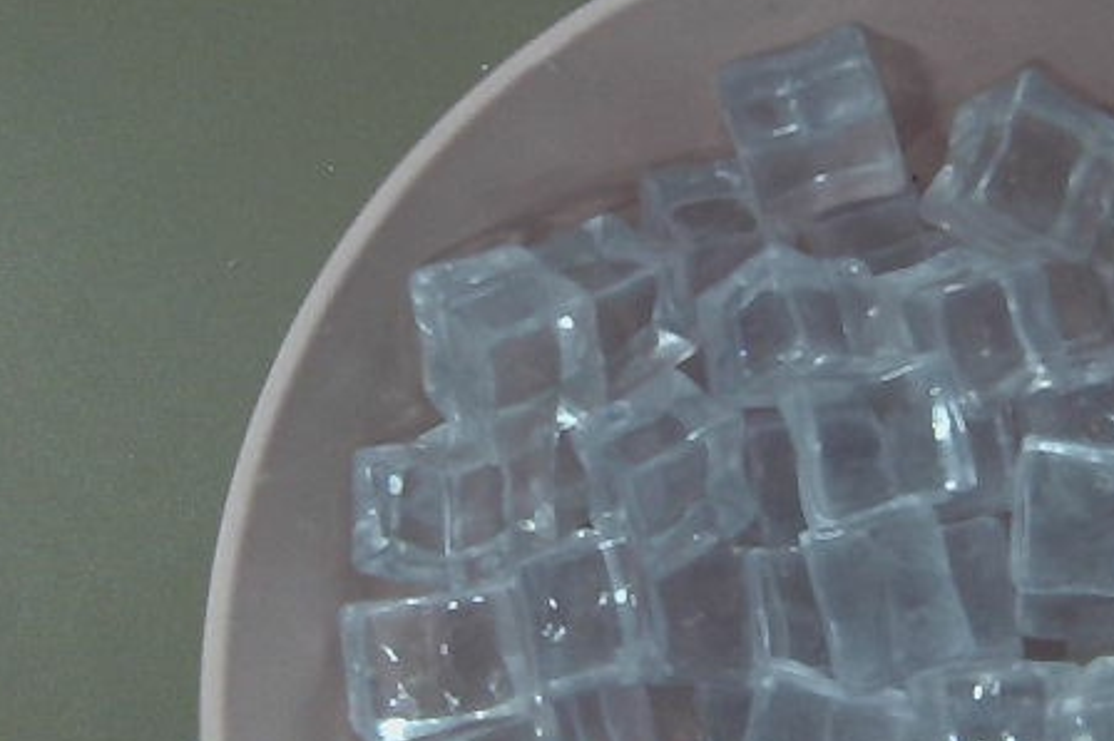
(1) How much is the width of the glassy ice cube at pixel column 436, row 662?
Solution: around 3 cm
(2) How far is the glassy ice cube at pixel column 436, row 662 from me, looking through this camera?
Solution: around 17 cm
